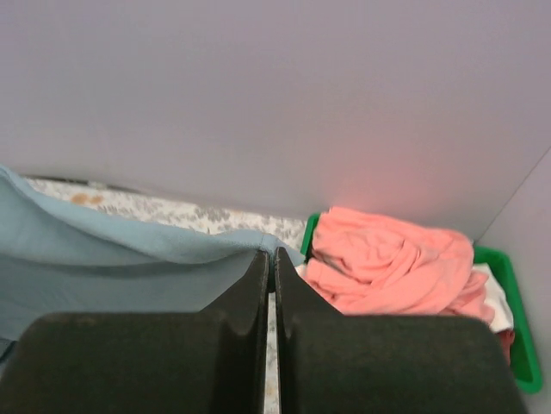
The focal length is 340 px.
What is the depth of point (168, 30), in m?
0.522
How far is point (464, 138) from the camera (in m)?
0.557
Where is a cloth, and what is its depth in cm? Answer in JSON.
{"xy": [375, 263], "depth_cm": 52.9}
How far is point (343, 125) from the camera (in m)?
0.582
